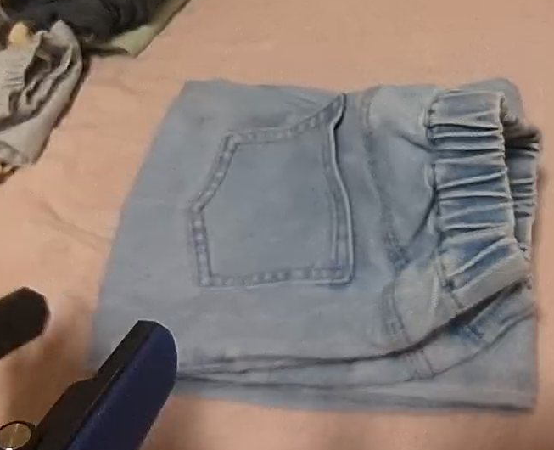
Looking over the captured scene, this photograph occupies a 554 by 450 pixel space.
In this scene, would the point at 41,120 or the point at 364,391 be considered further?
the point at 41,120

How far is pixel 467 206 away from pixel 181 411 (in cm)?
17.2

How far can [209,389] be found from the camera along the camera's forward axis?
0.26 metres

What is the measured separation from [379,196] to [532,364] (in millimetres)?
111

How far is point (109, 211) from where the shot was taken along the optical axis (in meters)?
0.36

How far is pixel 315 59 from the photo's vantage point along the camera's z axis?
1.211 ft

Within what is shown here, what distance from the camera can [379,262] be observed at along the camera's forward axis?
0.794 ft

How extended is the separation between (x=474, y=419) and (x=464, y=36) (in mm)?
251

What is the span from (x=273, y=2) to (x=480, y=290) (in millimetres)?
334

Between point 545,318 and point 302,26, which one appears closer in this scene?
point 545,318

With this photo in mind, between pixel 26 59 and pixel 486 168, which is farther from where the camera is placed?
pixel 26 59

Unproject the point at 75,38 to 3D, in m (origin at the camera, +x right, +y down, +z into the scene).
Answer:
(-0.218, -0.184, 0.499)

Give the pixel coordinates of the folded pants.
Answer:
(329, 248)

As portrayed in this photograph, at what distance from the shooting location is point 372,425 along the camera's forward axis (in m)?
0.21

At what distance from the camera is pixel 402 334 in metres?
0.21

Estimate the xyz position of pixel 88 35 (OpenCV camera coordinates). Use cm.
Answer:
(-20.3, -18.6, 49.7)

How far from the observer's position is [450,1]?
1.151ft

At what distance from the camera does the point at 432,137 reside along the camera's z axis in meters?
0.24
